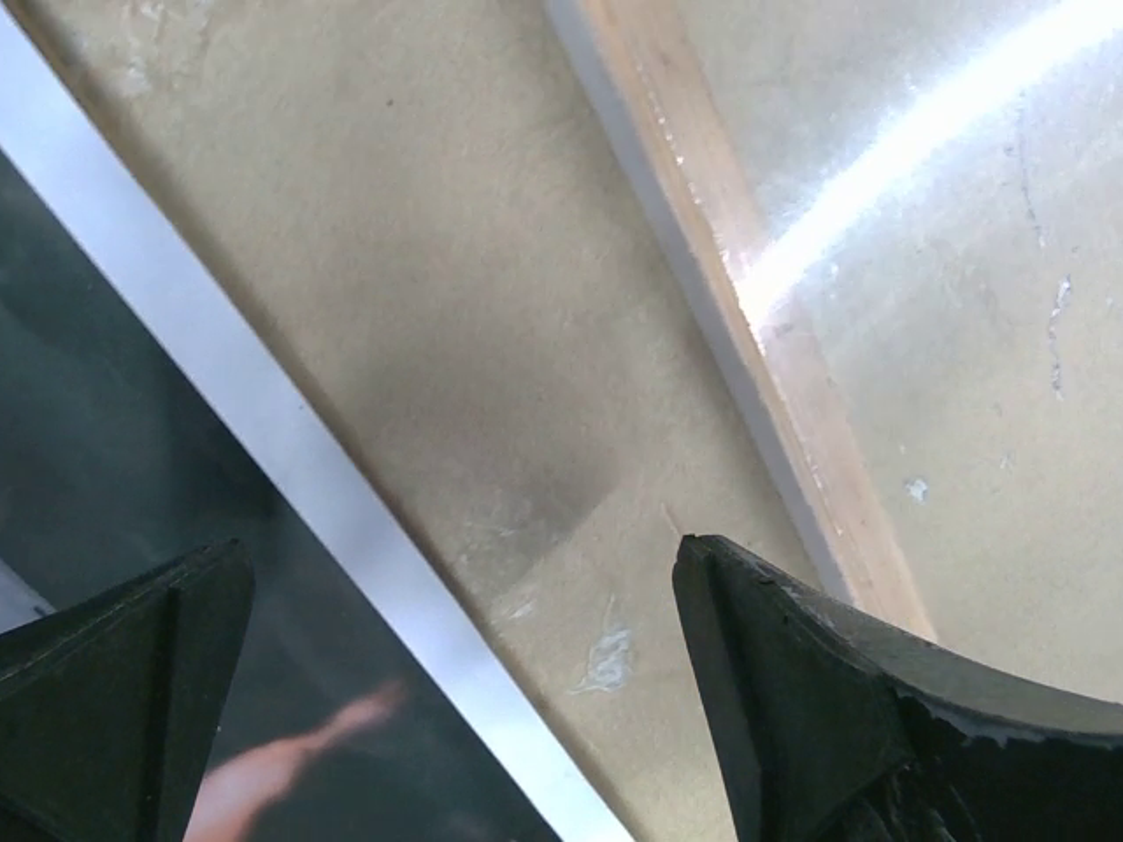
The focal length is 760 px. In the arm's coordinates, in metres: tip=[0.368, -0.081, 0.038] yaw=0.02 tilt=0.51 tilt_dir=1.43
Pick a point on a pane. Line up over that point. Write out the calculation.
Pane: pixel (983, 141)
Where the gripper would land: (461, 506)
Gap right in the image ≈ 0.109 m
Gap up in the image ≈ 0.079 m
Image right, in the arm's axes = (cos(yaw), sin(yaw)) = (cos(0.02), sin(0.02)) = (1.000, 0.020)
Image up, in the arm's axes = (-sin(yaw), cos(yaw)) = (-0.020, 1.000)
Move = gap right * image right + gap up * image up = 0.109 * (1.000, 0.020) + 0.079 * (-0.020, 1.000) = (0.107, 0.081) m
New position = tip + move = (0.368, -0.081) + (0.107, 0.081) = (0.475, 0.000) m
Length of the move = sqrt(0.107^2 + 0.081^2) = 0.134 m
Lined up to begin with (within 0.02 m)? 0.134 >= 0.02, so no
